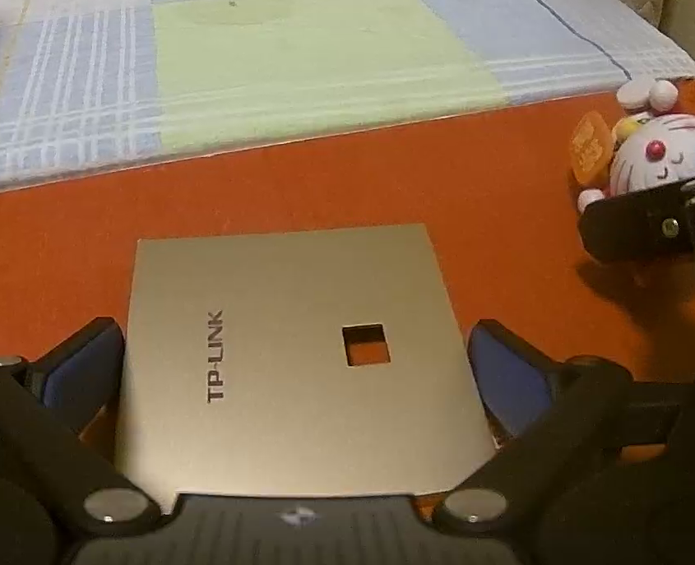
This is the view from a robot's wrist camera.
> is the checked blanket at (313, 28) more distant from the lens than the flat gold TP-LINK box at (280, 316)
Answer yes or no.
yes
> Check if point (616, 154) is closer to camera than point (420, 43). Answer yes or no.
yes
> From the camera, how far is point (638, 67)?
Approximately 28.3 centimetres.
